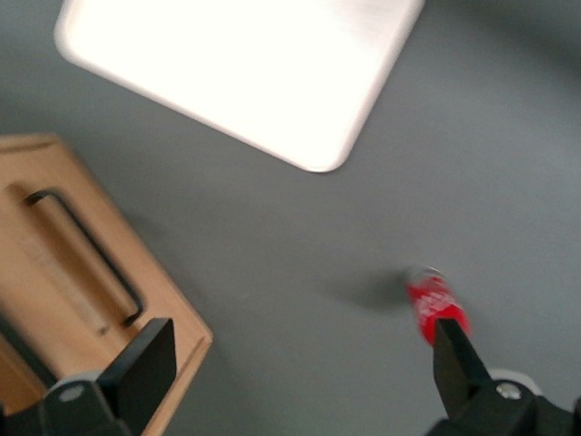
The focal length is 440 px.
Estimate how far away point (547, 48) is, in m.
0.544
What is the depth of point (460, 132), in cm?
56.1
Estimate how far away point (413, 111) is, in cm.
55.7
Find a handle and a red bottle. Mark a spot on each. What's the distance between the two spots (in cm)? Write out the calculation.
Handle: at (48, 192), depth ≈ 46.9 cm
Red bottle: at (434, 301), depth ≈ 50.8 cm
Offset across the image ≈ 44.1 cm
Depth offset = 50.8 - 46.9 = 3.9 cm
Total distance = √(offset across the image² + depth offset²) = √(44.1² + 3.9²) = 44.3 cm
